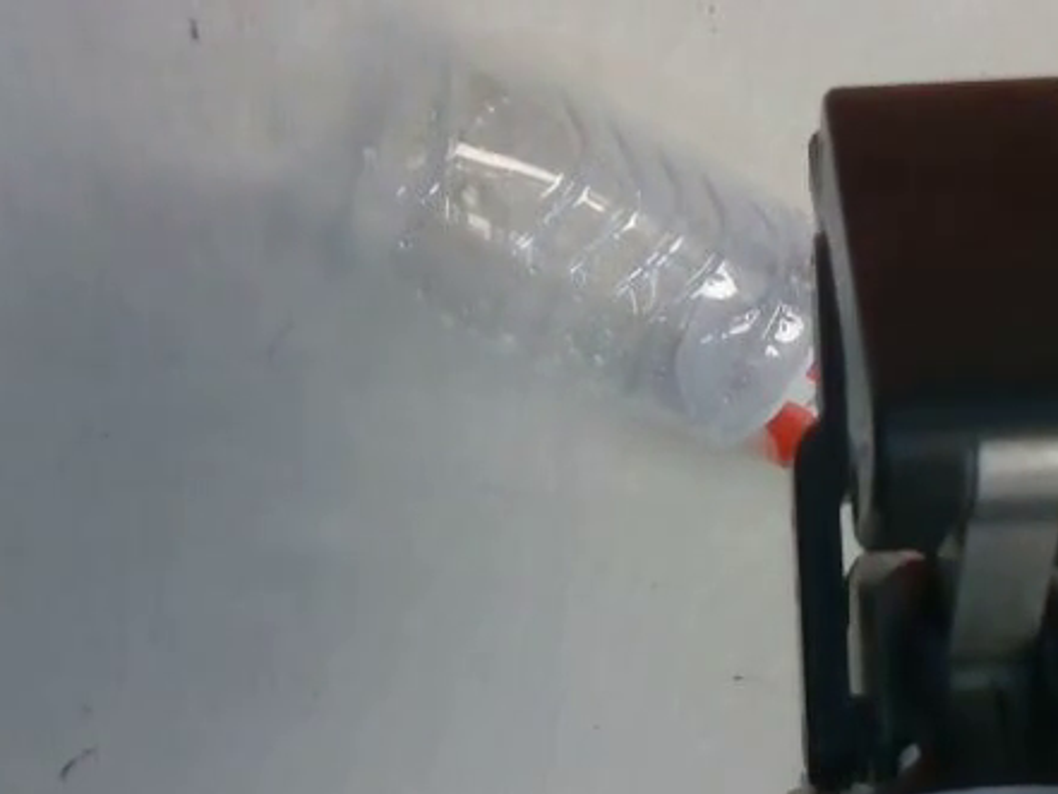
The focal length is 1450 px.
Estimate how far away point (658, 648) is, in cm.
51.5
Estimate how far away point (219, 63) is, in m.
0.356
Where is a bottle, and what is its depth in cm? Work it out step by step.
Position in the image: (545, 226)
Endpoints: (556, 356), (654, 143)
Size in pixels = sqrt((654 - 556)^2 + (356 - 143)^2) = 234 px
Real size ≈ 5.8 cm
Depth = focal length * real size / size in pixels = 1450 * 5.8 / 234 = 35.9 cm
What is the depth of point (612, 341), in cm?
36.6
